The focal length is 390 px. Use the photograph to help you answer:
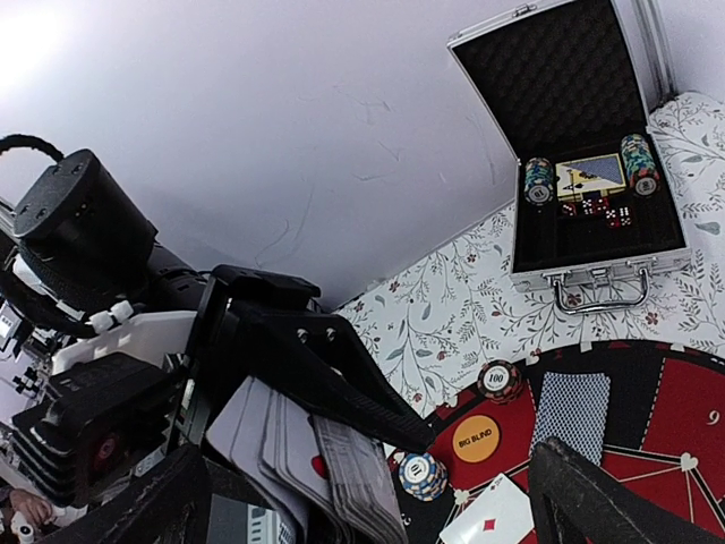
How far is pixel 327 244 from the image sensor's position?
2.017ft

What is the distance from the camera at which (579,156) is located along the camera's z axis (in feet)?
1.476

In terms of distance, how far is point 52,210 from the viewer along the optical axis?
127mm

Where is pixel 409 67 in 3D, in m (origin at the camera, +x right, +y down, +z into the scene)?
(0.058, -0.263, 0.453)

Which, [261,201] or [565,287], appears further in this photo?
[261,201]

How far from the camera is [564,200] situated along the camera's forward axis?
1.425ft

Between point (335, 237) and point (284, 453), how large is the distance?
0.523 meters

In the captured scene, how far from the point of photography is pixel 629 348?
300mm

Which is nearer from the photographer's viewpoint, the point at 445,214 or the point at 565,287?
the point at 565,287

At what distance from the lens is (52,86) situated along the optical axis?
15.22 inches

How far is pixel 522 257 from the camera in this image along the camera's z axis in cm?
41.4

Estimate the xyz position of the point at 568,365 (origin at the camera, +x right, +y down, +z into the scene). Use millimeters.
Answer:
(198, 93, 333)

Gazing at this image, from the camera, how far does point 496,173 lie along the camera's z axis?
564mm

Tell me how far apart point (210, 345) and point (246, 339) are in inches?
0.88

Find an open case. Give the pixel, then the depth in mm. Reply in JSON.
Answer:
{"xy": [589, 170], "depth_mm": 425}

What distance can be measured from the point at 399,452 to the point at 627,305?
284 mm

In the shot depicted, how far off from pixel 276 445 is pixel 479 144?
0.528 meters

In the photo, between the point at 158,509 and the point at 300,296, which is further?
the point at 300,296
